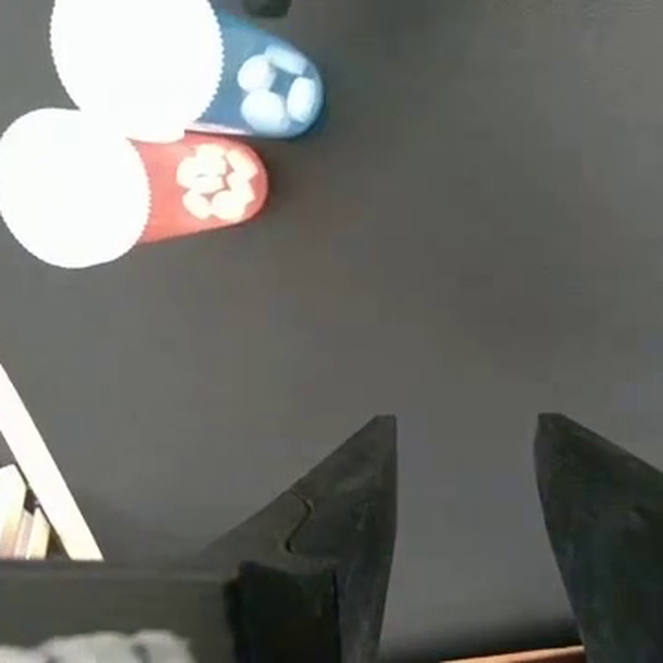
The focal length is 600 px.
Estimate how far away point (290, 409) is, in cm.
17.6
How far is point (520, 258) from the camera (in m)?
0.151
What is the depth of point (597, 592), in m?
0.079
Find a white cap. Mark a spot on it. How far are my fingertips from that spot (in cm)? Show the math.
Where the fingertips would meet: at (465, 436), depth ≈ 10.9 cm
White cap: at (70, 190), depth ≈ 10.3 cm
Forward = object depth − fingertip depth = 10.3 − 10.9 = -0.6 cm
Right of the fingertips ≈ -6.9 cm
Down from the fingertips ≈ -4.4 cm
Distance = √(forward² + right² + down²) = √((-0.6)² + (-6.9)² + (-4.4)²) = 8.2 cm
